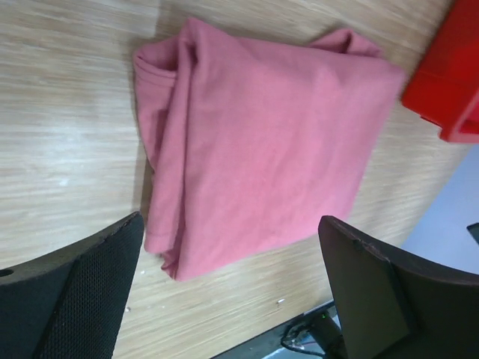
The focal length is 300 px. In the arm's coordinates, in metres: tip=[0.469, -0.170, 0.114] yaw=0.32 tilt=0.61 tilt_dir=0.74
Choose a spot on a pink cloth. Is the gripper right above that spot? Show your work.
Pink cloth: pixel (260, 130)
Spot straight below the gripper: (172, 148)
Gap right in the image ≈ 0.064 m
Gap up in the image ≈ 0.003 m
Image right, in the arm's axes = (cos(yaw), sin(yaw)) = (cos(0.32), sin(0.32)) = (0.949, 0.315)
Image up, in the arm's axes = (-sin(yaw), cos(yaw)) = (-0.315, 0.949)
Move = gap right × image right + gap up × image up = 0.064 × (0.949, 0.315) + 0.003 × (-0.315, 0.949) = (0.060, 0.023) m
Target = tip + move = (0.469, -0.170) + (0.060, 0.023) = (0.529, -0.147) m
Distance to move = √(0.060² + 0.023²) = 0.064 m
Lined up (within 0.02 m)? 0.064 ≥ 0.02, so no
